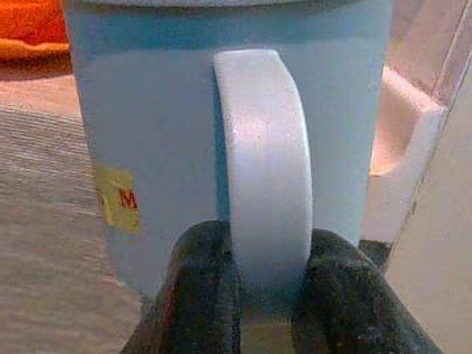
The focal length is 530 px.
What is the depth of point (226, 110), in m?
0.088
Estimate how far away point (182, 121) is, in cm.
10.4
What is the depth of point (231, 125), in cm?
8.6
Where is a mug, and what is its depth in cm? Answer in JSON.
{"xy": [228, 67], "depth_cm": 9.3}
